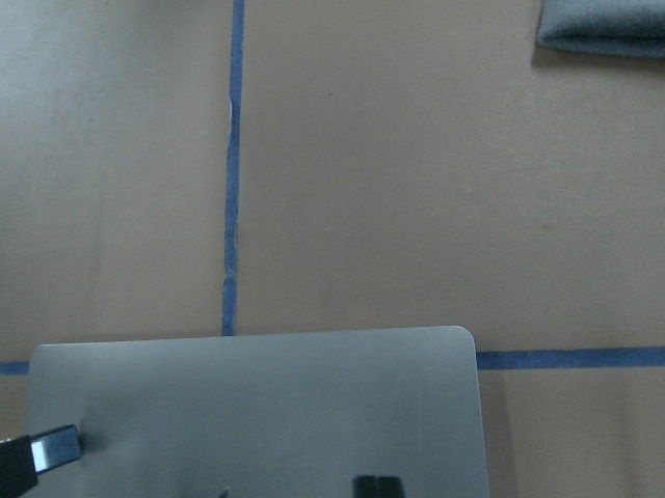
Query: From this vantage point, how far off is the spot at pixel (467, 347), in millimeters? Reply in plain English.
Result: In camera coordinates, the spot at pixel (467, 347) has a depth of 269mm.
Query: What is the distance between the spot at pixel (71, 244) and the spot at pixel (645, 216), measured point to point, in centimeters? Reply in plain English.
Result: Measured in 3D, the distance from the spot at pixel (71, 244) to the spot at pixel (645, 216) is 39.3cm.
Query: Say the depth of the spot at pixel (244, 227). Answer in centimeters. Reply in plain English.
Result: The estimated depth of the spot at pixel (244, 227) from the camera is 33.5cm.
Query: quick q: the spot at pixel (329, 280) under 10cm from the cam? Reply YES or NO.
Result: NO
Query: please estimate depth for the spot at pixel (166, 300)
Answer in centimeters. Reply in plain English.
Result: The estimated depth of the spot at pixel (166, 300) from the camera is 33.7cm.
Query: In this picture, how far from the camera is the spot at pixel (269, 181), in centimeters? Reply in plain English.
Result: In this image, the depth of the spot at pixel (269, 181) is roughly 33.9cm.
